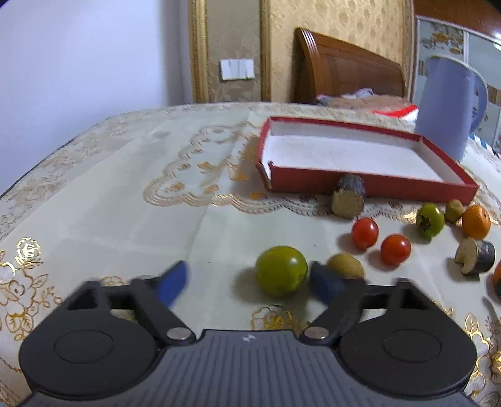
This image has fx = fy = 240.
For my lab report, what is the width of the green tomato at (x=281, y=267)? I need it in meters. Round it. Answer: The real width of the green tomato at (x=281, y=267) is roughly 0.03 m.
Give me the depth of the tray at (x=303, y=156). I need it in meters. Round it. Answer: The range from the camera to the tray at (x=303, y=156) is 0.33 m.
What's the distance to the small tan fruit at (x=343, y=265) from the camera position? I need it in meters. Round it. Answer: Relative to the camera, the small tan fruit at (x=343, y=265) sits at a depth of 0.14 m.
